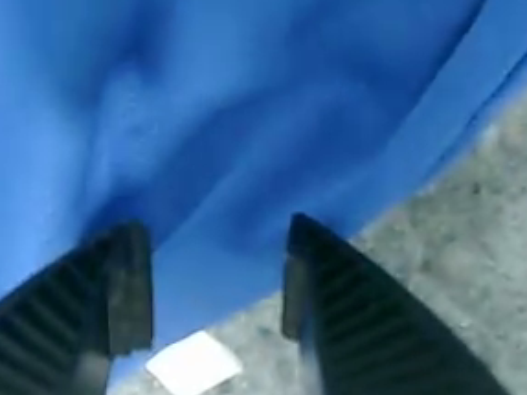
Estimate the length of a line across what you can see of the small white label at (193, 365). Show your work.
Real size: about 1.7 cm
Opposite edges: (162, 383), (226, 347)
Size in pixels = sqrt((226 - 162)^2 + (383 - 347)^2) = 73 px
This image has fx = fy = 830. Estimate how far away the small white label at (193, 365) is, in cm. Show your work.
Depth = focal length * real size / size in pixels = 830 * 1.7 / 73 = 19.3 cm
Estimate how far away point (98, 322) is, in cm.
11.0
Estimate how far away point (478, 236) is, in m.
0.172
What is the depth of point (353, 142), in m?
0.141
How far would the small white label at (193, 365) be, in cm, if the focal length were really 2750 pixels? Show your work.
Depth = focal length * real size / size in pixels = 2750 * 1.7 / 73 = 64.0 cm
